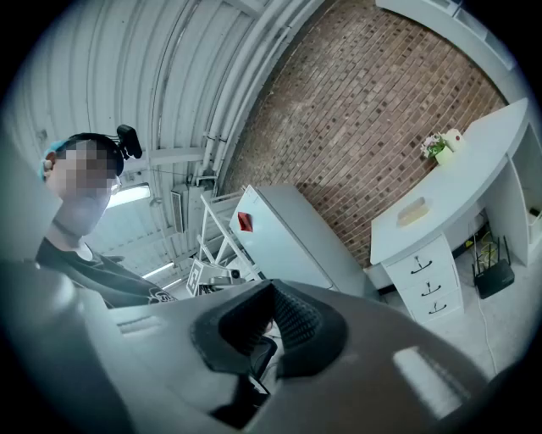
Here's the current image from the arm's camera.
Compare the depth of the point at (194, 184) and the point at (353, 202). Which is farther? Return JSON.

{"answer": "point at (194, 184)"}

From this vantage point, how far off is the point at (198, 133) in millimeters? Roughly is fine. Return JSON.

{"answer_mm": 1477}

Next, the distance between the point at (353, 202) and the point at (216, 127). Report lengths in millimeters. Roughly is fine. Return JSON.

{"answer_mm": 1583}

